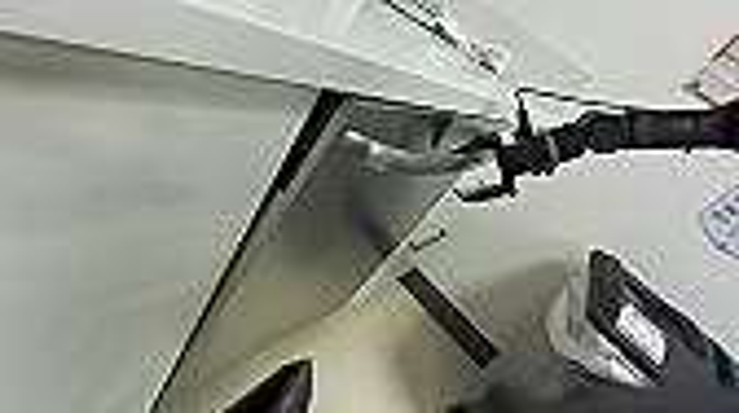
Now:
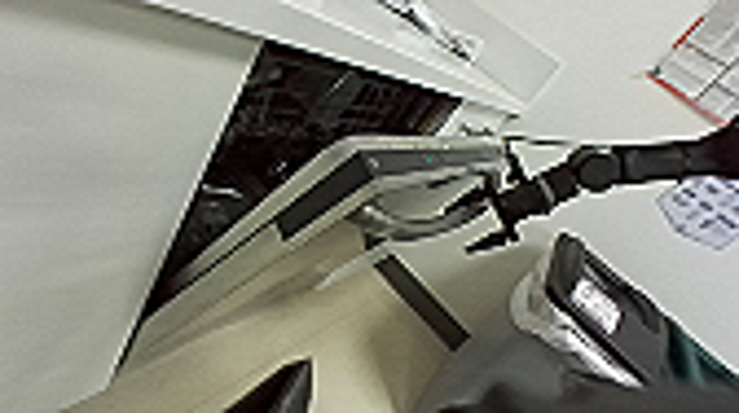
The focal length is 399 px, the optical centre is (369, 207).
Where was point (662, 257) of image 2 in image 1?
[701, 275]
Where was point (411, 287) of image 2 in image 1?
[436, 301]
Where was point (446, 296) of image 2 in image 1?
[472, 311]
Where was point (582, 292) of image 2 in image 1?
[626, 318]
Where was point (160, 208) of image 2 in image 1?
[211, 253]
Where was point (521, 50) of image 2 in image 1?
[551, 62]
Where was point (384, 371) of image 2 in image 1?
[413, 389]
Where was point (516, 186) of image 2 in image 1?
moved
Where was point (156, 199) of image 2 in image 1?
[208, 246]
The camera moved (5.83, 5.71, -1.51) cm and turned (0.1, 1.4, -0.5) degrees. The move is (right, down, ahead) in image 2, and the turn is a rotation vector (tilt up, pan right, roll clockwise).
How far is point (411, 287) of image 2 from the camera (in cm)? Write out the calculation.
Match in image 1: (436, 301)
Lens distortion: small
Without the rotation = (436, 301) rotated by (-0.1, -1.4, 0.5) degrees = (425, 302)
Shift in y = 302 - 287 = 15 px
Pixels from centre = 302 - 207 = 95 px
Depth = (focal length * move down - pixels from centre * move ahead) / shift = (399 * 5.71 - 95 * (-1.51)) / 15 = (2278.29 - (-143.45)) / 15 = 2421.74 / 15 = 161.4 cm
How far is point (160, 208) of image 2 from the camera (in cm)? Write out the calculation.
Match in image 1: (211, 253)
Lens distortion: small
Without the rotation = (211, 253) rotated by (-0.1, -1.4, 0.5) degrees = (199, 253)
Shift in y = 253 - 208 = 45 px
Pixels from centre = 253 - 207 = 46 px
Depth = (focal length * move down - pixels from centre * move ahead) / shift = (399 * 5.71 - 46 * (-1.51)) / 45 = (2278.29 - (-69.46)) / 45 = 2347.75 / 45 = 52.2 cm
